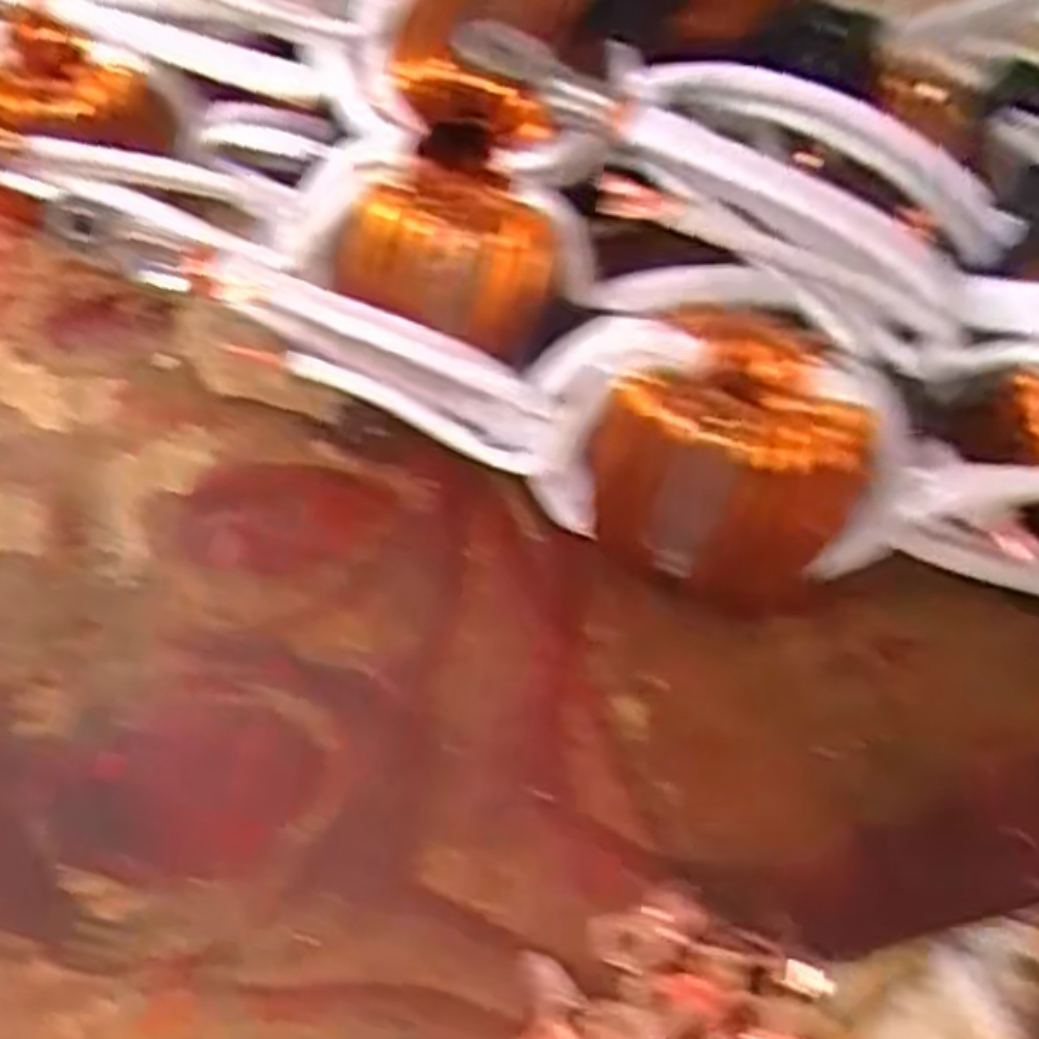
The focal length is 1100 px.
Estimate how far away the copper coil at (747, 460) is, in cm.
31.2
